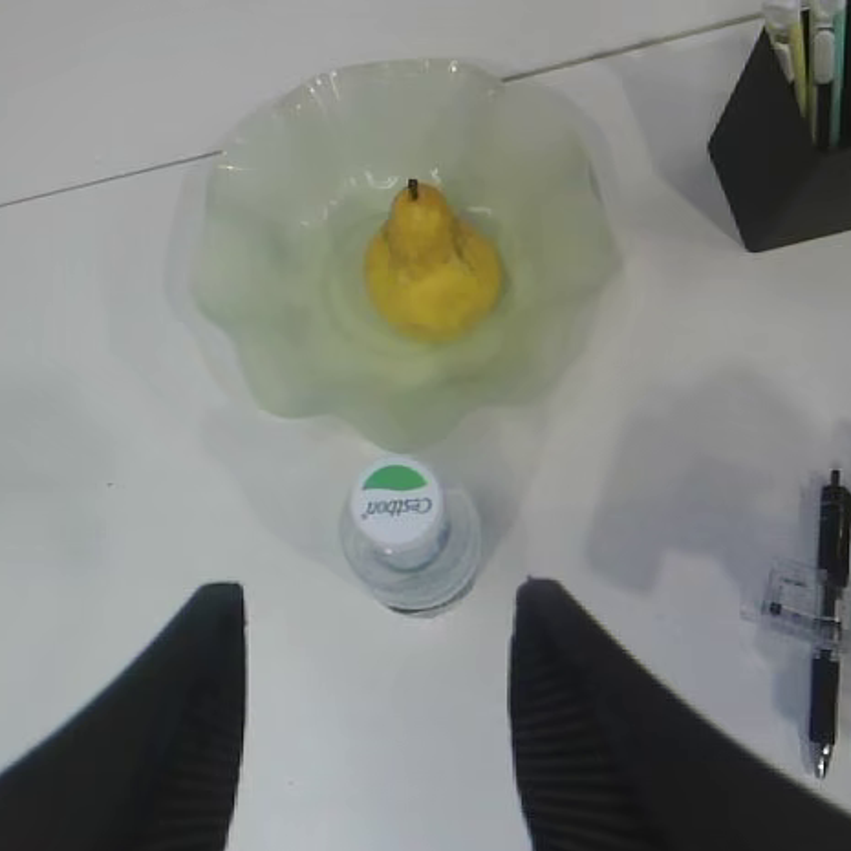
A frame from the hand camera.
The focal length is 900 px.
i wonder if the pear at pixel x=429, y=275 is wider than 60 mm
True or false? true
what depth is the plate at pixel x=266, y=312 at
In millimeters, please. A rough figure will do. About 491 mm.
